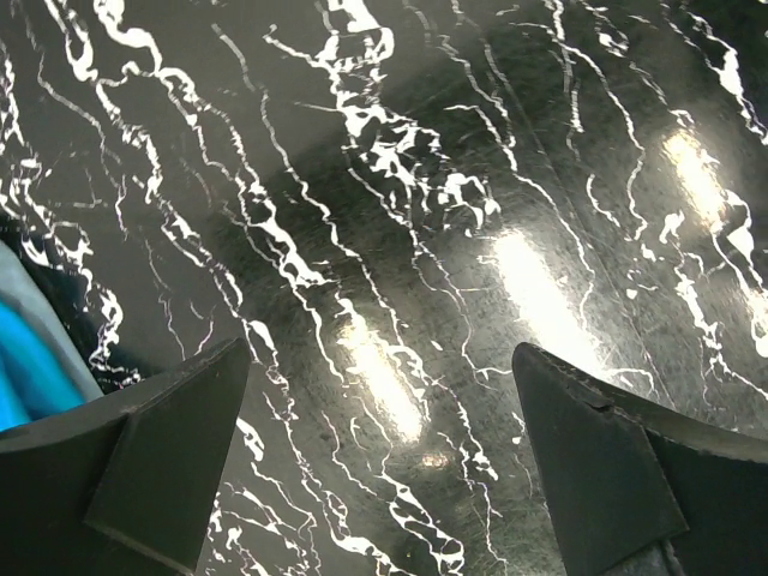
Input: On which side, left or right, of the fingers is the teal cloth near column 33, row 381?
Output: Left, judging by the image.
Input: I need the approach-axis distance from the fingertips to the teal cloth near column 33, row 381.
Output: 8.7 cm in the pointing direction.
